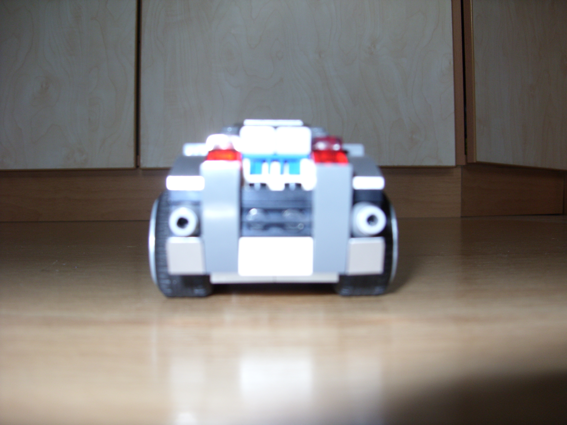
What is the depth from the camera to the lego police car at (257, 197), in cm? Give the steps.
Edges: (149, 221), (397, 219)
Real size across the view ≈ 8.2 cm
Size in pixels = sqrt((397 - 149)^2 + (221 - 219)^2) = 248 px
Focal length ≈ 620 px
Depth = focal length * real size / size in pixels = 620 * 8.2 / 248 = 20.5 cm
